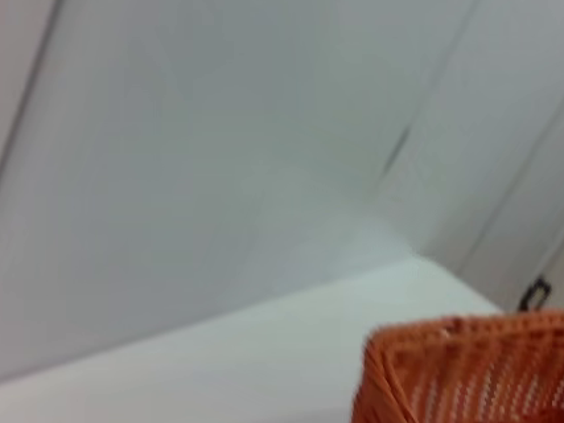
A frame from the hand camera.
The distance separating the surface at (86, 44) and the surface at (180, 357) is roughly 28 cm.
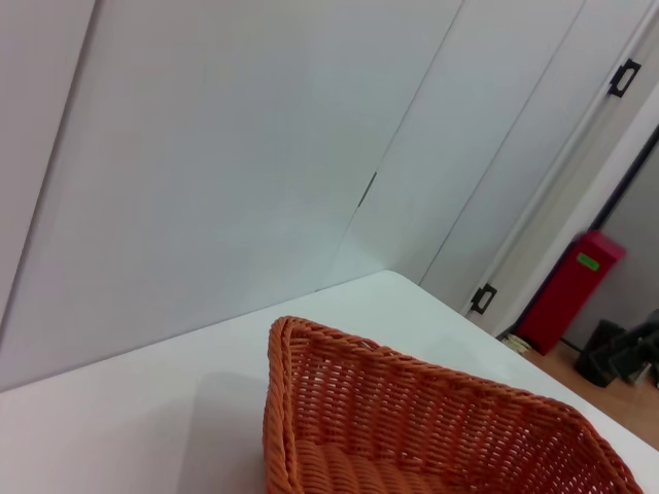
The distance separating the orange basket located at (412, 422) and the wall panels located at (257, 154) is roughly 26 cm.
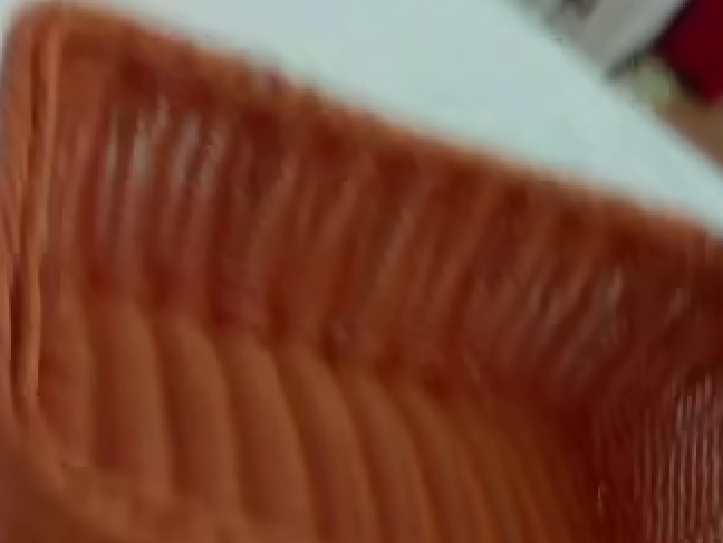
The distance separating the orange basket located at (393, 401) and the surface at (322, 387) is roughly 3 cm.
